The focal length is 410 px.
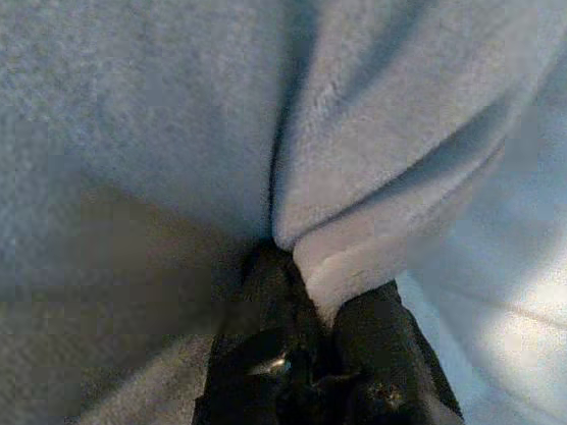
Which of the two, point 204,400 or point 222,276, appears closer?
point 204,400

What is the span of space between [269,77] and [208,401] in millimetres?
48

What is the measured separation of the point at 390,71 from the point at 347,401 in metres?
0.05

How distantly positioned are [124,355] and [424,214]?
5.8cm

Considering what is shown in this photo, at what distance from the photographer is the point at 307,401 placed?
60mm

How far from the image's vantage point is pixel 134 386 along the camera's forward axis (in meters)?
0.08

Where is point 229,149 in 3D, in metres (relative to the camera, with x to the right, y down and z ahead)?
(-0.008, -0.010, 0.065)

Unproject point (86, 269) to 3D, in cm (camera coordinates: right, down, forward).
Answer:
(-3.0, 0.9, 6.2)

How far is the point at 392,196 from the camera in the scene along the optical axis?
0.219ft

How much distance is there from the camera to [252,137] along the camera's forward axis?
65mm

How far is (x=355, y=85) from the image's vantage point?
0.06 m

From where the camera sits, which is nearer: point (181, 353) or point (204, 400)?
point (204, 400)

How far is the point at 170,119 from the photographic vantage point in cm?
5.8

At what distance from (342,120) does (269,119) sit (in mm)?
11

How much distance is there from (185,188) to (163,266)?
17 millimetres

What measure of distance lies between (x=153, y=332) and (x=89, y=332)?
0.045 feet

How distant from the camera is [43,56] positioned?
0.05 meters

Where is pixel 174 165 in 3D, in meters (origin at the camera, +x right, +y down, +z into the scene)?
(-0.017, -0.007, 0.063)

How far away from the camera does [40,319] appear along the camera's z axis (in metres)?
0.06

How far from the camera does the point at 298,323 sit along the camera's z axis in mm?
63
